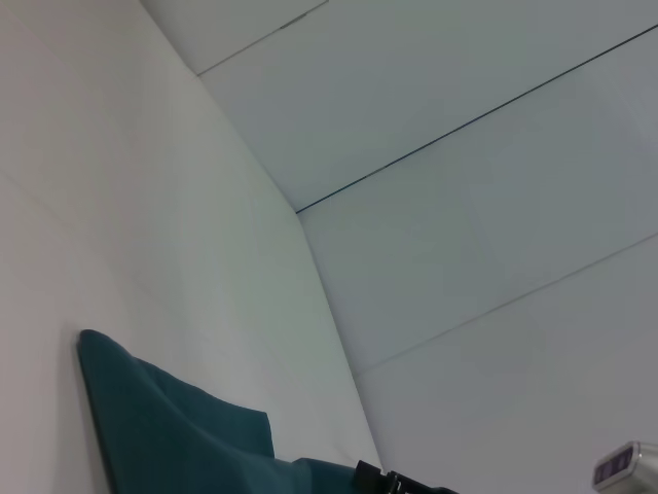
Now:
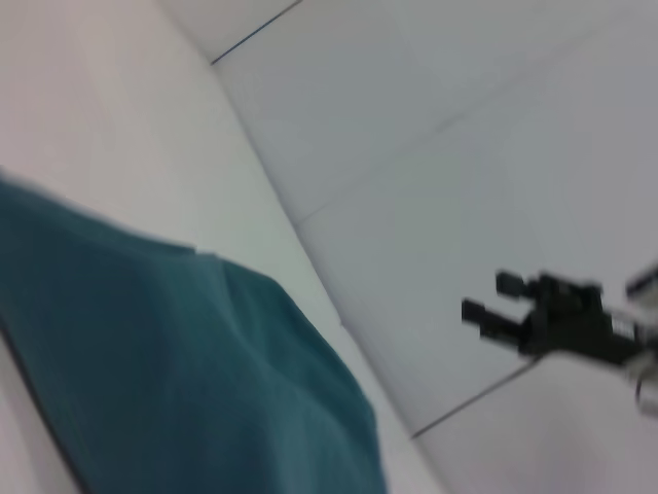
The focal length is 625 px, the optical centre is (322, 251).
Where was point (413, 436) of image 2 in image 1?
out of view
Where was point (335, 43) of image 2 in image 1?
[412, 211]
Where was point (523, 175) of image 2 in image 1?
[587, 363]
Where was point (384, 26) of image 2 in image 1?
[459, 201]
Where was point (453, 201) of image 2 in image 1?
[515, 378]
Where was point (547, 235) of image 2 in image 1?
[608, 429]
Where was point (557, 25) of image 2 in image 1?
[627, 222]
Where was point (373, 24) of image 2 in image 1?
[449, 198]
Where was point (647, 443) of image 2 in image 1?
out of view
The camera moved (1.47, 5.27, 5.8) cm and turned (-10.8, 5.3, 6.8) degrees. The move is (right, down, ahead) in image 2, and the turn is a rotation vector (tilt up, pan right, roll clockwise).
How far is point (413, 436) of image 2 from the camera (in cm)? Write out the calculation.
In image 1: out of view, so can't triangulate
Depth ≈ 83.7 cm
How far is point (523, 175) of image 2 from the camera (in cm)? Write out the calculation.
In image 1: (587, 363)
Lens distortion: small
Without the rotation = (587, 363) rotated by (10.8, -5.3, -6.8) degrees = (523, 215)
Disparity in y = 215 - 175 = 40 px
Pixels from centre = 215 - 251 = -36 px
Depth = (focal length · move down - pixels from centre · move ahead) / disparity = (625 · 5.27 - (-36) · 5.8) / 40 = (3293.75 - (-208.8)) / 40 = 3502.55 / 40 = 87.6 cm
